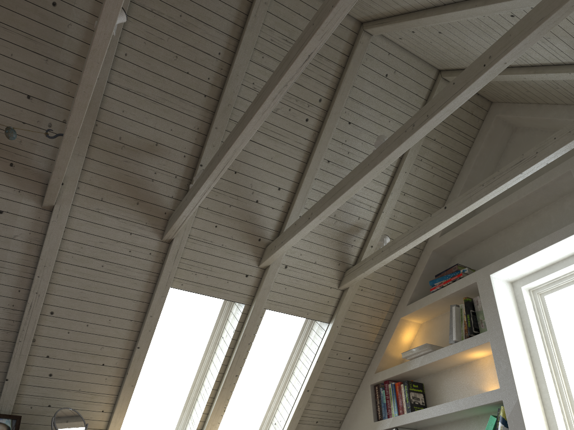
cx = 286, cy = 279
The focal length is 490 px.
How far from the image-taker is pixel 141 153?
2.48 m

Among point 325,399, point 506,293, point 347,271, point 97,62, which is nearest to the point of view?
point 97,62

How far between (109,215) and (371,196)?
1.56 m

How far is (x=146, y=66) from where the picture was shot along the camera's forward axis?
2.35 m

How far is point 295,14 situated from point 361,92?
1.84 ft

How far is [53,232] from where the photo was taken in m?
2.42

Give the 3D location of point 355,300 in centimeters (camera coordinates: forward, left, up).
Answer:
(335, -47, -15)

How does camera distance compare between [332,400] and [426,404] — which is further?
[332,400]

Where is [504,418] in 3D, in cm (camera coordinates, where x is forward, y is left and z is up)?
(264, -116, -75)

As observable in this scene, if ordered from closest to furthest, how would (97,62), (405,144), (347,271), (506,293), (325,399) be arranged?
(97,62) → (405,144) → (506,293) → (347,271) → (325,399)

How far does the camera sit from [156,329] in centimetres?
315

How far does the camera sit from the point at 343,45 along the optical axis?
2675 mm

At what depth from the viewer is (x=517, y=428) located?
2531mm

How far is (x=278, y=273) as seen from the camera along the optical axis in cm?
304

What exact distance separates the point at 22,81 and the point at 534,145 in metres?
2.86

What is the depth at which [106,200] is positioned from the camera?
8.20 feet

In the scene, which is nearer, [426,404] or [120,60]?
[120,60]

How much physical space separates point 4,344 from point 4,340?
2 cm

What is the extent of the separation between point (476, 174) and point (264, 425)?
2324mm

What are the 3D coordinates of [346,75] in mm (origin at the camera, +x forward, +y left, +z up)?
(2700, -324, 1114)

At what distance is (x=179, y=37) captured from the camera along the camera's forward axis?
2356 mm

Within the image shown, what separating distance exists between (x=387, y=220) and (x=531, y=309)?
1003 mm

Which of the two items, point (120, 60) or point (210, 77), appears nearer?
point (120, 60)
